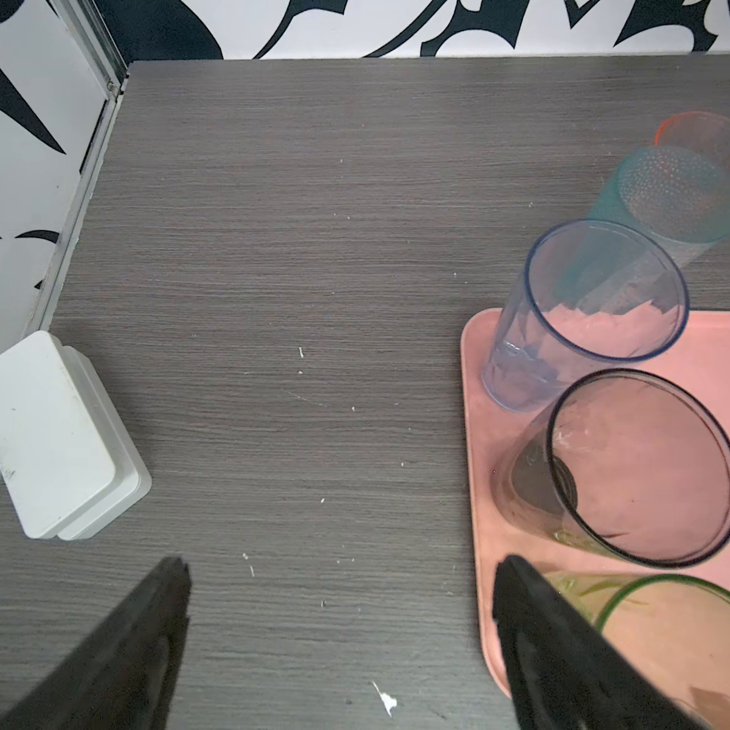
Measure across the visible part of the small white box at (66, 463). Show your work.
Actual size ≈ 14.9 cm
Endpoints: (7, 350), (100, 528)
Apparent size = sqrt((100 - 7)^2 + (528 - 350)^2) = 201 px
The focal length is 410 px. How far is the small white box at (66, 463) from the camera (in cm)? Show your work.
Distance from the camera = focal length * actual size / apparent size = 410 * 14.9 / 201 = 30.4 cm
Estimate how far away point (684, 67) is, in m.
0.481
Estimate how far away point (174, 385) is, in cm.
36.2
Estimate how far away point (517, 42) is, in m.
0.521
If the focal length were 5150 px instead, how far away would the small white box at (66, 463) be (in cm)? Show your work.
Distance from the camera = focal length * actual size / apparent size = 5150 * 14.9 / 201 = 381.8 cm
